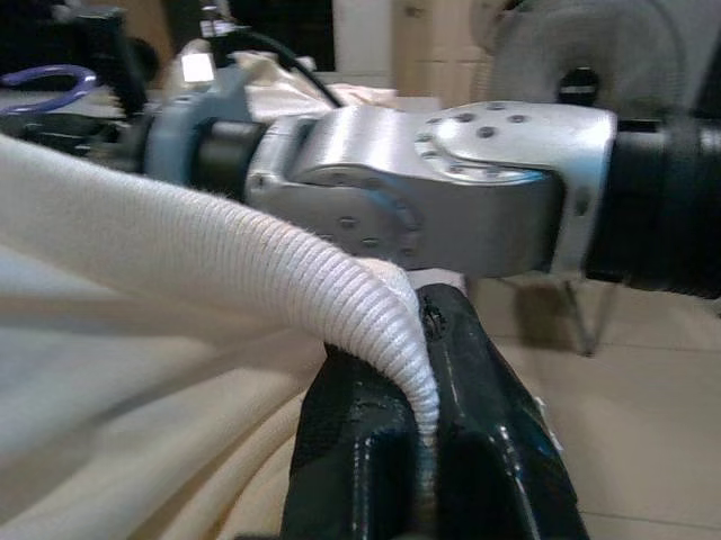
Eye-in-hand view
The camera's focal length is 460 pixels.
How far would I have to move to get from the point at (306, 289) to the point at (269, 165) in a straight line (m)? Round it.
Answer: Around 0.12 m.
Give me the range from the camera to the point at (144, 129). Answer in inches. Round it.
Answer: Around 7 in.
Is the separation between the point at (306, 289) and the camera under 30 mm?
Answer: No.
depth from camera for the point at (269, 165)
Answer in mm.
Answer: Around 171 mm.
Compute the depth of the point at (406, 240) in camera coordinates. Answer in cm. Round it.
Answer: Around 17 cm.
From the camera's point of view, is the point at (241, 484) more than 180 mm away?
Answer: No.
